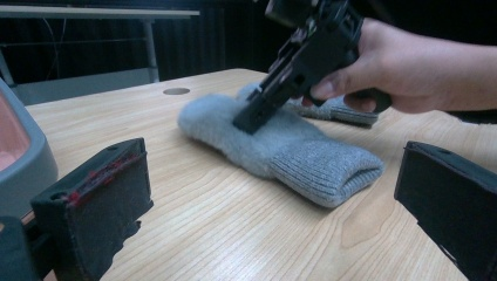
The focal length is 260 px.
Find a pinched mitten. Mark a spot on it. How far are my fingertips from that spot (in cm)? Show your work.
Where the fingertips would meet: at (270, 157), depth ~ 11.4 cm
Pinched mitten: at (288, 153), depth ~ 21.4 cm
Ahead = object depth - fingertip depth = 21.4 - 11.4 = 10.0 cm
Right of the fingertips ~ 2.4 cm
Down from the fingertips ~ 0.4 cm
Distance = sqrt(ahead**2 + right**2 + down**2) = sqrt(10.0**2 + 2.4**2 + 0.4**2) = 10.3 cm
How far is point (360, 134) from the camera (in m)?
0.324
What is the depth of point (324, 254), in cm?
15.9
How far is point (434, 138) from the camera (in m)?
0.315
